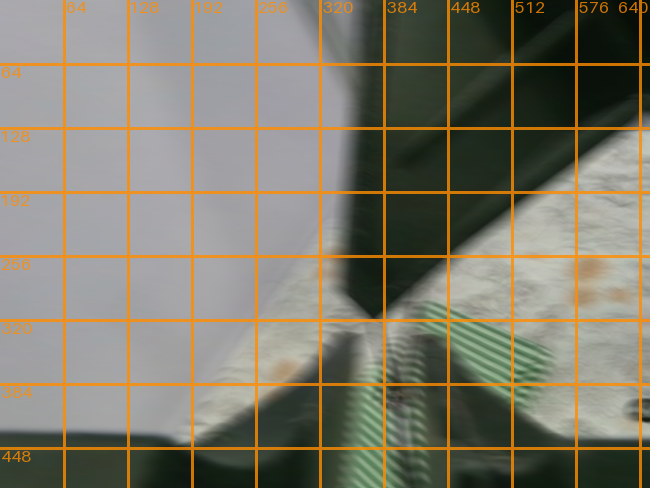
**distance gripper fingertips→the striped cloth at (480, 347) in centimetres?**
43.2

